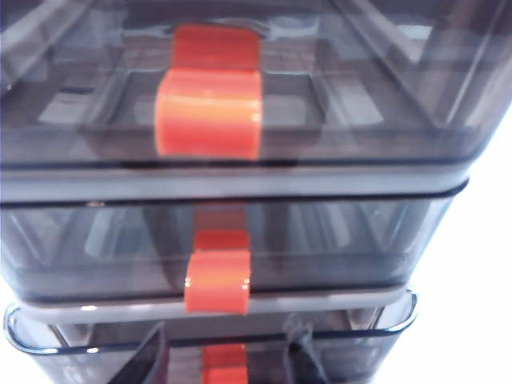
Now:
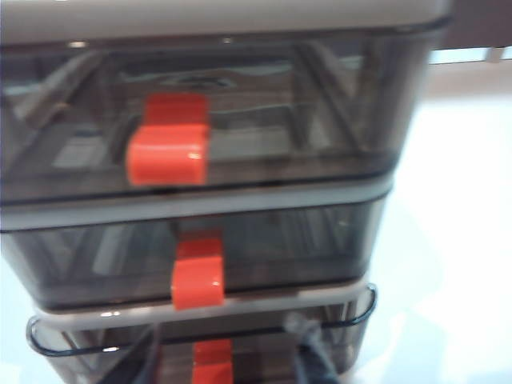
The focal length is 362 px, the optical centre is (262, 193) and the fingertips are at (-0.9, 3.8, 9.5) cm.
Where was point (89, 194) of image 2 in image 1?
[86, 162]
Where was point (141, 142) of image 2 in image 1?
[172, 91]
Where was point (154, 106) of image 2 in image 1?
[184, 43]
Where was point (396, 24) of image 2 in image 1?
out of view
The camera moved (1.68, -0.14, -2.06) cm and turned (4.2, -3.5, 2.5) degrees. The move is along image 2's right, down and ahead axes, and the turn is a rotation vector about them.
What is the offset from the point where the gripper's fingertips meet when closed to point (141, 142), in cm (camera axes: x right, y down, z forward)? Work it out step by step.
In image 1: (172, 91)
Lens distortion: small
Corrected for the turn = (172, 91) rotated by (-4.2, 3.5, -2.5) degrees = (193, 124)
Disparity in x = 193 - 141 = 52 px
Pixels from centre = 193 - 262 = -69 px
Depth = (focal length * move right - pixels from centre * move ahead) / disparity = (362 * 1.68 - (-69) * (-2.06)) / 52 = (608.16 - 142.14) / 52 = 466.02 / 52 = 9.0 cm
Right of the camera = (x - centre x) * depth / focal length = (141 - 262) * 9.0 / 362 = -3.0 cm
Down from the camera = (y - centre y) * depth / focal length = (142 - 193) * 9.0 / 362 = -1.3 cm
From the fingertips = (right, down, depth) - fingertips = (-3.0, -1.3, 9.0) - (-0.9, 3.8, 9.5) = (-2.1, -5.1, -0.5) cm
Would closing now pinch that exact spot? no
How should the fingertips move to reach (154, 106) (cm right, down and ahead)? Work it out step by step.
In image 1: (184, 43)
Lens distortion: small
Corrected for the turn = (184, 43) rotated by (-4.2, 3.5, -2.5) degrees = (203, 78)
Disparity in x = 203 - 154 = 49 px
Pixels from centre = 203 - 262 = -59 px
Depth = (focal length * move right - pixels from centre * move ahead) / disparity = (362 * 1.68 - (-59) * (-2.06)) / 49 = (608.16 - 121.54) / 49 = 486.62 / 49 = 9.9 cm
Right of the camera = (x - centre x) * depth / focal length = (154 - 262) * 9.9 / 362 = -3.0 cm
Down from the camera = (y - centre y) * depth / focal length = (106 - 193) * 9.9 / 362 = -2.4 cm
From the fingertips = (right, down, depth) - fingertips = (-3.0, -2.4, 9.9) - (-0.9, 3.8, 9.5) = (-2.1, -6.2, 0.4) cm
Would closing now pinch that exact spot? no
